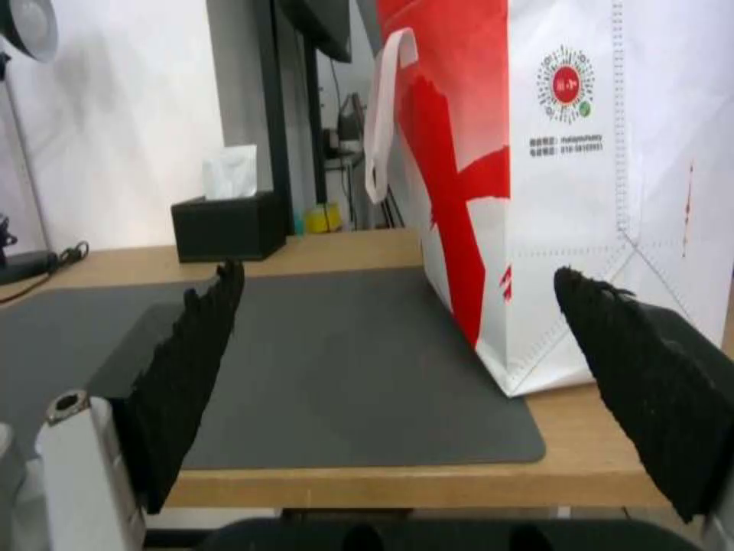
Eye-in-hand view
Does the spot at (226, 426) fall at a range of less than 200 mm from the camera? (yes/no)
no
What distance is the spot at (95, 119) from the camera at?
approximately 917 mm
Which one is deeper in the image, the spot at (653, 131) or the spot at (351, 105)?
the spot at (351, 105)
Measure the straight-line distance from the spot at (226, 426) to the spot at (95, 119).
approximately 889 mm
Which has the larger distance to the camera, the spot at (221, 221) or the spot at (613, 262)?
the spot at (221, 221)
Say the depth of the spot at (574, 288).
approximately 113 mm
Estimate the distance that separates the spot at (574, 288) and the spot at (221, 221).
approximately 745 mm
